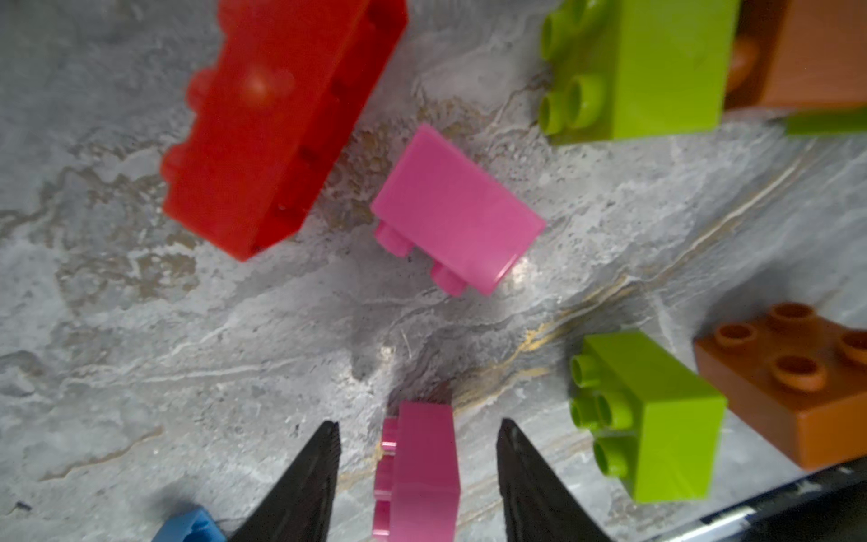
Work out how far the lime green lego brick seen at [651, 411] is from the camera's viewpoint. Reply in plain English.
Seen from the camera, the lime green lego brick seen at [651, 411] lies at a depth of 7 centimetres.
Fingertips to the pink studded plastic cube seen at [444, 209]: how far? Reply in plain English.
The pink studded plastic cube seen at [444, 209] lies roughly 7 centimetres from the fingertips.
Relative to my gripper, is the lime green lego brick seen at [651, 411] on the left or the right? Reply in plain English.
To grasp the lime green lego brick seen at [651, 411], the jaws have to slide right.
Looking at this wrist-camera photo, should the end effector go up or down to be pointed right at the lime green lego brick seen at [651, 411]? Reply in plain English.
Going by the hand-eye camera, the hand must shift toward the lime green lego brick seen at [651, 411] up.
